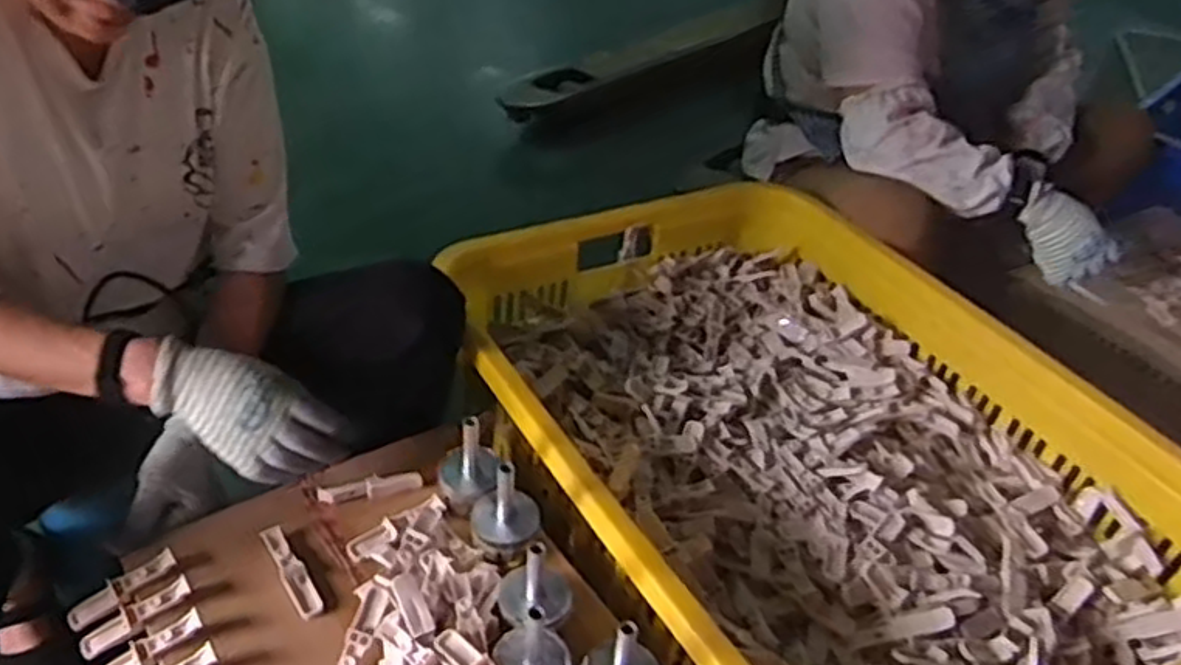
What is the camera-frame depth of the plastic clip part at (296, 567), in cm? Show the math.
Opposite edges: (270, 527), (316, 617)
Actual size across the view ~ 9.2 cm
Apparent size = sqrt((316 - 270)**2 + (617 - 527)**2) = 101 px
Focal length ~ 920 px
Depth = focal length * actual size / apparent size = 920 * 9.2 / 101 = 83.8 cm
